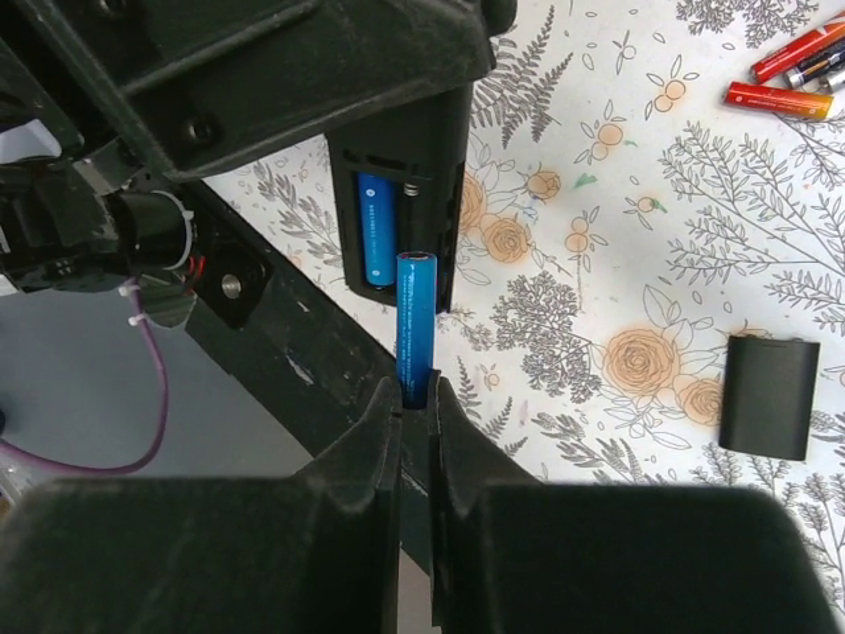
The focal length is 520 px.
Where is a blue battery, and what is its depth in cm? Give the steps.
Pixel: (417, 267)
Edges: (416, 252), (416, 408)
Size in pixels = 408 − 252 = 156 px
Real size ≈ 4.1 cm
Distance from the camera = focal length × real size ÷ size in pixels = 520 × 4.1 ÷ 156 = 13.7 cm
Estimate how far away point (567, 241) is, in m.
0.30
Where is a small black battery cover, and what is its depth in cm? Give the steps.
Pixel: (770, 375)
Edges: (759, 454), (774, 339)
Size in pixels = √((774 − 759)² + (454 − 339)²) = 116 px
Real size ≈ 6.1 cm
Distance from the camera = focal length × real size ÷ size in pixels = 520 × 6.1 ÷ 116 = 27.3 cm
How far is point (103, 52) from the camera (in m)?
0.11
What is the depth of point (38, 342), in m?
0.59
